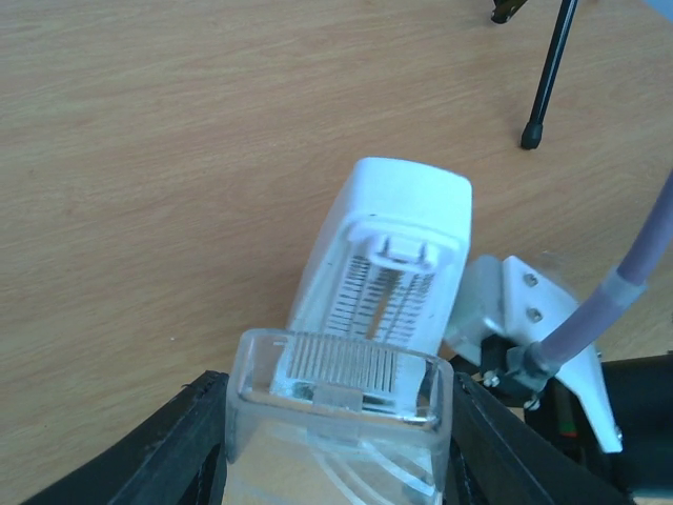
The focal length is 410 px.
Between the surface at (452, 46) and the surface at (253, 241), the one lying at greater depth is the surface at (452, 46).
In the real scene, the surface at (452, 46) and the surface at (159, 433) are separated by 0.538 m, point to point.
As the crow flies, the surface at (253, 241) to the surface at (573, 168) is 0.327 m.
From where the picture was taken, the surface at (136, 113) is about 0.394 m away.
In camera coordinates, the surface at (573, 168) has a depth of 0.414 m.
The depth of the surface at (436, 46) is 0.492 m.
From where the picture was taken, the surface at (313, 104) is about 0.423 m away.
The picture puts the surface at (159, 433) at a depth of 0.067 m.
